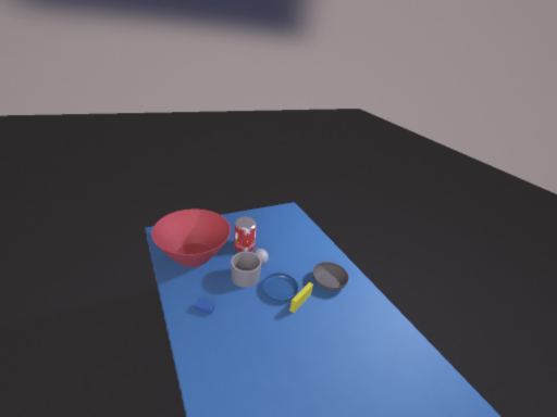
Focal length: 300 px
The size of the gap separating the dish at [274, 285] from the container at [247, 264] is 2 centimeters.
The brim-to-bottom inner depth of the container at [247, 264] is 6 centimeters.
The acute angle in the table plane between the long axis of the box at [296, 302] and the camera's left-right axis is 52°.
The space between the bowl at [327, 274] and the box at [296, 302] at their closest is 3 centimeters.
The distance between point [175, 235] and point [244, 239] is 24 centimeters.
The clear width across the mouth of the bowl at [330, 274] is 11 centimeters.
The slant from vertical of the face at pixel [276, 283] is 89°.
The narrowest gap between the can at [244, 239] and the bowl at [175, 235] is 2 centimeters.
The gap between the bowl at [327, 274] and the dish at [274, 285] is 6 centimeters.
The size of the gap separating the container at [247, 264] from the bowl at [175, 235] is 5 centimeters.
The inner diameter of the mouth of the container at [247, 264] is 8 centimeters.
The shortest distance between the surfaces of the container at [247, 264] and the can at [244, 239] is 6 centimeters.
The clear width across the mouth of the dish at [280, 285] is 11 centimeters.
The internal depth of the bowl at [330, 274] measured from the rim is 3 centimeters.
